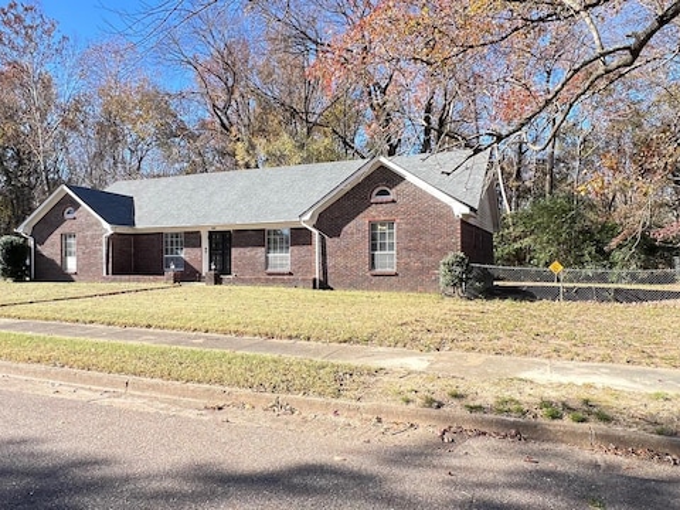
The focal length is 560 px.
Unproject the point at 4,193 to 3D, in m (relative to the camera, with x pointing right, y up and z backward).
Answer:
(-29.44, 5.42, -49.93)

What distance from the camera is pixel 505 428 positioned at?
523 centimetres

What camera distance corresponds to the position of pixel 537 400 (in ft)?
19.3

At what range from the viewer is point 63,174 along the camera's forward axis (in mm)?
44612

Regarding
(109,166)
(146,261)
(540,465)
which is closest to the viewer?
(540,465)

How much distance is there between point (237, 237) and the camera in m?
23.2

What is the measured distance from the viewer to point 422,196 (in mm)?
19087

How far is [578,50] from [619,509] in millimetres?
8351

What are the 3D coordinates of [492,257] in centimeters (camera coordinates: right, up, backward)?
(709, -10, -2594)

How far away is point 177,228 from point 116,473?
21.2 metres

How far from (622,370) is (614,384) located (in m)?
0.93

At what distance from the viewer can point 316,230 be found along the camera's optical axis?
20.9 metres

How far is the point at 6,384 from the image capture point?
7.30 meters

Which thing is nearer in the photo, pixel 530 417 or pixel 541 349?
pixel 530 417

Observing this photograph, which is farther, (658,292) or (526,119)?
(658,292)

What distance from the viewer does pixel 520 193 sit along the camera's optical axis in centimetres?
3937

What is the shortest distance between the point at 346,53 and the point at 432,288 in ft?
31.0

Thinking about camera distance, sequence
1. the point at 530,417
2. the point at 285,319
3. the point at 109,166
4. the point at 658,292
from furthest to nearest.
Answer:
the point at 109,166 → the point at 658,292 → the point at 285,319 → the point at 530,417

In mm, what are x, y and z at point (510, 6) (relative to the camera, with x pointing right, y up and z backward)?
(2362, 3437, -7707)

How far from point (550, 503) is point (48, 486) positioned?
138 inches

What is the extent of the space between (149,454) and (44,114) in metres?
39.2

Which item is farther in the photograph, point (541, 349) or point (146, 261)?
point (146, 261)

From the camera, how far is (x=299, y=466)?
4.44m
